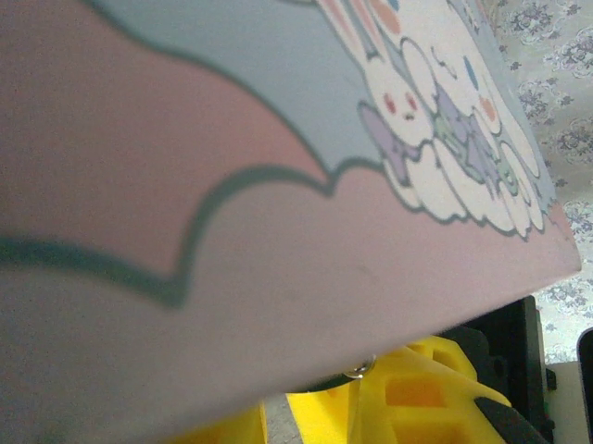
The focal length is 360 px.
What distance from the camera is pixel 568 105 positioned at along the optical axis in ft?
1.65

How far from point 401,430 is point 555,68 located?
0.61 metres

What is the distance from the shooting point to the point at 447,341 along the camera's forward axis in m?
0.13

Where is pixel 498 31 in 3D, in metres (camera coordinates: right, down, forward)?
(0.295, -0.285, 0.536)

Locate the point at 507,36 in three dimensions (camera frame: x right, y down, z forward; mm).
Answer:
(305, -275, 531)

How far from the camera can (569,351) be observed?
566mm

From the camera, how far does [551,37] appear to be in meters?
0.50

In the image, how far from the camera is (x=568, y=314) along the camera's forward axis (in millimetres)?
556

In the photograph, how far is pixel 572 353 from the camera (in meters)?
0.56

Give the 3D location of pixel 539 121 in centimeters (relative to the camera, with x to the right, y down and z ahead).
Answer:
(35.0, -14.8, 52.8)

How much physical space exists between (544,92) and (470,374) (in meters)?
0.55

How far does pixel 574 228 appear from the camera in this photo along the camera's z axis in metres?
0.53

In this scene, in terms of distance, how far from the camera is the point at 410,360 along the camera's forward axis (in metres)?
0.07

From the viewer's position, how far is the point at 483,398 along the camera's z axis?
0.06 metres

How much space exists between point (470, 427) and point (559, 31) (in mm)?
622
